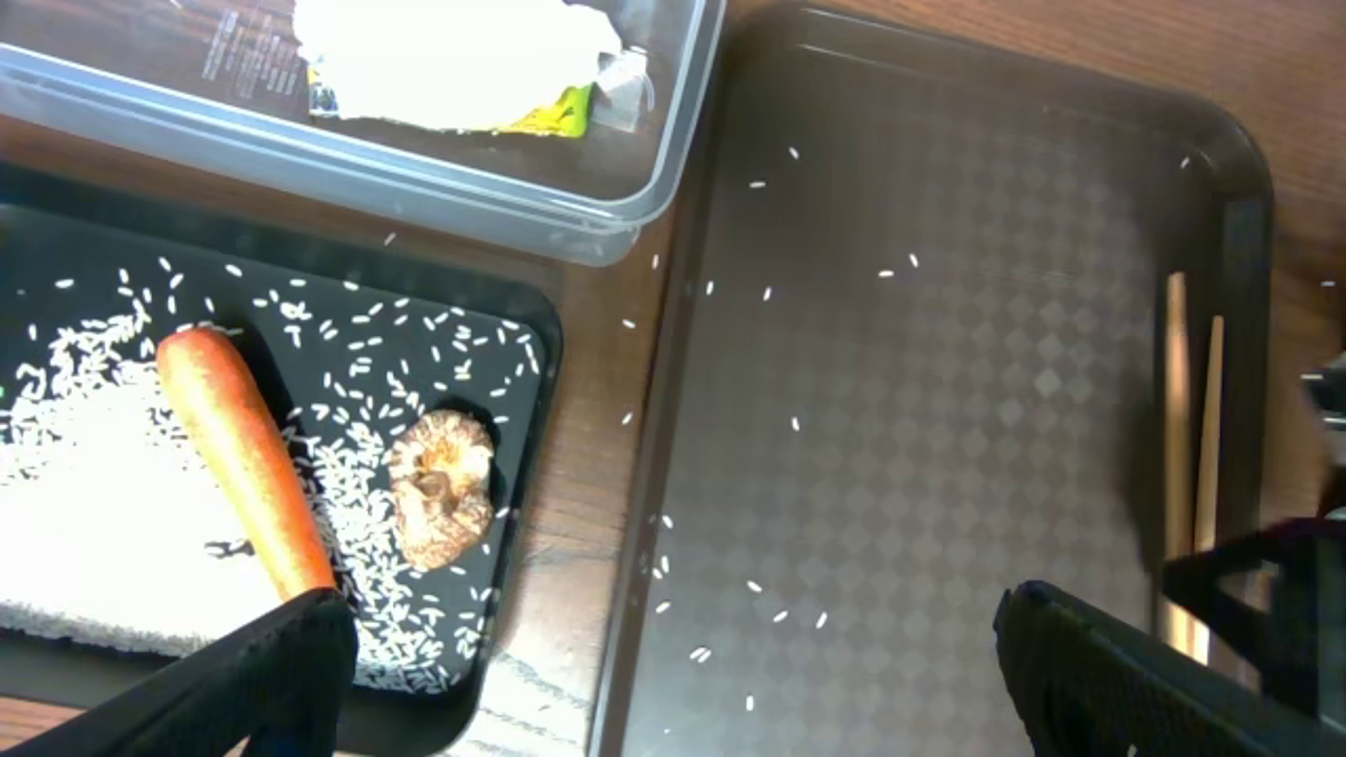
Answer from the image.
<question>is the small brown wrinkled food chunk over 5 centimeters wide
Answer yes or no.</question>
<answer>no</answer>
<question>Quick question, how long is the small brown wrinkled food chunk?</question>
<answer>6.2 centimeters</answer>
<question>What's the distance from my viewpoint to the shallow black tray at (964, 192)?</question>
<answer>34.1 centimeters</answer>
